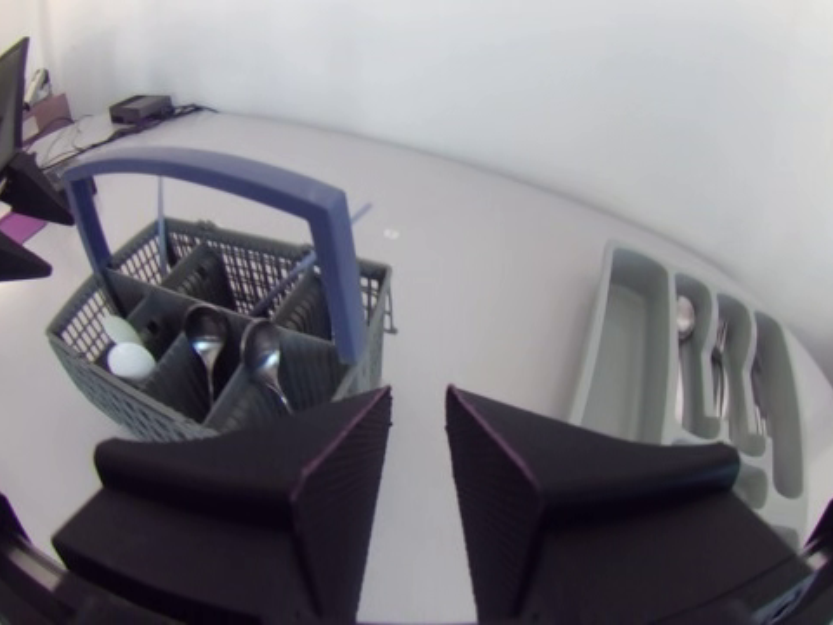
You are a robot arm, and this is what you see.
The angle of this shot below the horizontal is 45 degrees.
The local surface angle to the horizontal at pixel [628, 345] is 1 degree.
